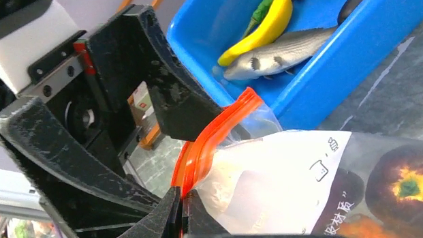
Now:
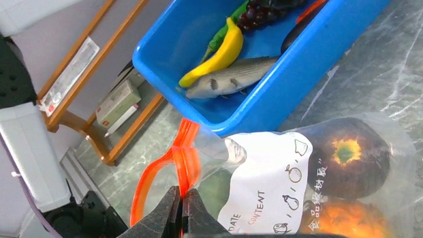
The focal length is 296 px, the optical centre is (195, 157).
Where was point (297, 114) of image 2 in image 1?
[354, 99]
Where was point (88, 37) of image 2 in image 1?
hidden
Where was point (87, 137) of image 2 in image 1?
hidden
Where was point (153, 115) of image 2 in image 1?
hidden
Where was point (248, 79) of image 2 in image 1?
[296, 56]
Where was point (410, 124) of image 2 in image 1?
out of view
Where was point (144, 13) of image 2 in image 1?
out of view
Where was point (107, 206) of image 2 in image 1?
[144, 191]
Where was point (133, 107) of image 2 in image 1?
hidden
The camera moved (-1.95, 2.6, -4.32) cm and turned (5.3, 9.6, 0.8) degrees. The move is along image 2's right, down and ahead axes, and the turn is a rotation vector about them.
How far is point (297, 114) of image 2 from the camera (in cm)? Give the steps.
Same point in image 1: (354, 99)
Lens distortion: small
Without the rotation = (354, 99) rotated by (-5.3, -9.6, -0.8) degrees = (293, 128)
Disparity in y = 128 - 114 = 14 px
Pixels from centre = 128 - 157 = -29 px
Depth = (focal length * move down - pixels from centre * move ahead) / disparity = (296 * 2.6 - (-29) * (-4.32)) / 14 = (769.6 - 125.28) / 14 = 644.32 / 14 = 46.0 cm
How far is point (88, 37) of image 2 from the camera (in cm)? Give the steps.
Same point in image 1: hidden, so can't triangulate
Depth by eye ~ 61.8 cm
